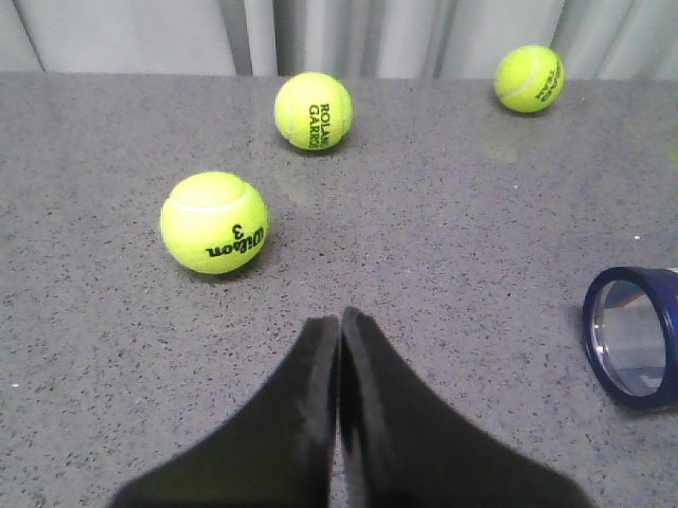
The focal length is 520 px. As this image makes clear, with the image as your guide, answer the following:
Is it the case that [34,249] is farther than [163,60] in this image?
No

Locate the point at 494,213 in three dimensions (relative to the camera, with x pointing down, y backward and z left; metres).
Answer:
(-0.016, -0.432, -0.127)

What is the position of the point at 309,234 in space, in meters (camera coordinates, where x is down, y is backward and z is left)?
(0.001, -0.398, 0.023)

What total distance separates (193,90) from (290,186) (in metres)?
0.186

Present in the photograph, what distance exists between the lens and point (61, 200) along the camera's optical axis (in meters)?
0.406

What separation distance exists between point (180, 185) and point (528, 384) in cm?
24.7

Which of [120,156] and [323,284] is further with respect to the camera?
[120,156]

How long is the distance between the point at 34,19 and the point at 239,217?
0.359 meters

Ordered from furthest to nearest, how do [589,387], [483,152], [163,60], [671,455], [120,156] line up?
[163,60]
[483,152]
[120,156]
[589,387]
[671,455]

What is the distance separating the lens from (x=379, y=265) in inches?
14.96

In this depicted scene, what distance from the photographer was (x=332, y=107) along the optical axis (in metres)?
0.435

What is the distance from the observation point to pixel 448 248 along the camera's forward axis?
0.398m

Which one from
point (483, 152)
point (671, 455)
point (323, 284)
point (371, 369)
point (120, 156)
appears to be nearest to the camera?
point (371, 369)

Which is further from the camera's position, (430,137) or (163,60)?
(163,60)

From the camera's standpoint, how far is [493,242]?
405 mm

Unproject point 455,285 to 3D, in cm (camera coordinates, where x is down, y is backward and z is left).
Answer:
(3.7, -37.0, -8.2)

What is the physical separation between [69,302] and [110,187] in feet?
0.384

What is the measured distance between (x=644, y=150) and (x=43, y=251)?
1.753 ft

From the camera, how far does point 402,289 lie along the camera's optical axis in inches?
14.32

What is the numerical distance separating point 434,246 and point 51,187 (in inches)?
12.00

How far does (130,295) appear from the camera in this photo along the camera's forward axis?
344mm

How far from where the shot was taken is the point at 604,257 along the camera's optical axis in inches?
15.81

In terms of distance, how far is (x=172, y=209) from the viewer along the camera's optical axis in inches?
12.81
